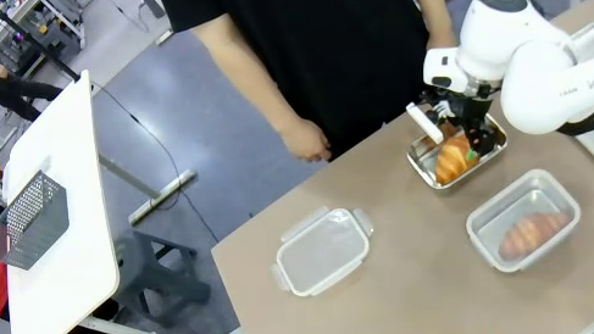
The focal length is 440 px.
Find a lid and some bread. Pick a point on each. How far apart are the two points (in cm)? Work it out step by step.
Lid: pixel (327, 246), depth ≈ 91.1 cm
Bread: pixel (533, 230), depth ≈ 73.8 cm
Gap in the image plane ≈ 37.2 cm
Depth gap = 91.1 − 73.8 = 17.3 cm
Straight-line distance = √(gap in the image plane² + depth gap²) = √(37.2² + 17.3²) = 41.0 cm
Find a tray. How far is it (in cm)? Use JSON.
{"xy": [422, 154], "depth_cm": 89.6}
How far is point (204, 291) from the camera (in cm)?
199.8
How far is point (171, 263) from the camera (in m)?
2.134
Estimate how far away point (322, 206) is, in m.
0.948
